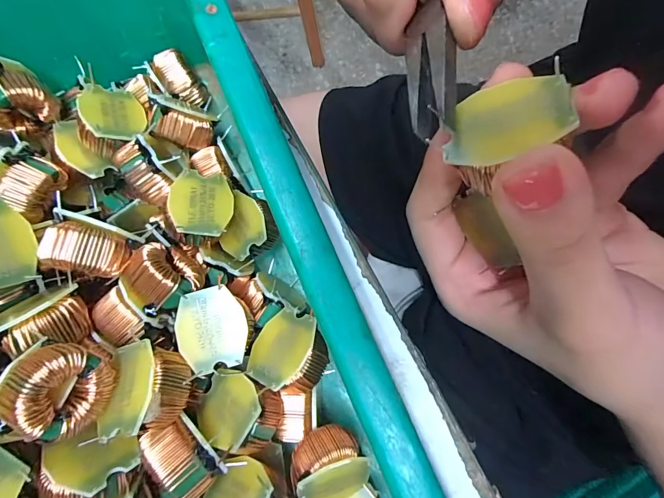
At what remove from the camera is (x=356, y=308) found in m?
0.112

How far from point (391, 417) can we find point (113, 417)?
9.1 cm

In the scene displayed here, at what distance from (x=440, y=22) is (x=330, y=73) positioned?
102.6 centimetres

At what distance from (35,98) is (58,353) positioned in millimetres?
113

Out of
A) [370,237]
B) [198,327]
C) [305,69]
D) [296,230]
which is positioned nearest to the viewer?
[296,230]

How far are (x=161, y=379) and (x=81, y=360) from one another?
0.025 m

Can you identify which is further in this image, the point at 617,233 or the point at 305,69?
the point at 305,69

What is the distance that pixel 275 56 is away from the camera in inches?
41.54

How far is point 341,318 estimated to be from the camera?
11.1 centimetres

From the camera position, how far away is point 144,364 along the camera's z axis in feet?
0.417

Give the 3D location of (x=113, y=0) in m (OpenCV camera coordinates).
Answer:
(-0.096, -0.109, 0.164)

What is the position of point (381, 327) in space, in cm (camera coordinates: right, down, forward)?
(2.5, 4.0, 18.9)

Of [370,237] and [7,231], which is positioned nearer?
[7,231]

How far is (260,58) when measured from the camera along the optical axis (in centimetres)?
105.9

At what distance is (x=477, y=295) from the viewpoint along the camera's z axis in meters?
0.139

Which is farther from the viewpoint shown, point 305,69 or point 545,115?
point 305,69

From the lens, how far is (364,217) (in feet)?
1.410

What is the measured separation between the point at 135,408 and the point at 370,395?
0.249 feet

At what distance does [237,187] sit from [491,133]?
0.118 m

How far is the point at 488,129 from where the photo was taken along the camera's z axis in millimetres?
96

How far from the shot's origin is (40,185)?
0.151m

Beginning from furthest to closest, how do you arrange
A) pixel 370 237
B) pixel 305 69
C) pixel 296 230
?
pixel 305 69, pixel 370 237, pixel 296 230

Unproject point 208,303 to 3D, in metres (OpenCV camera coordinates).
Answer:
(-0.047, 0.021, 0.142)
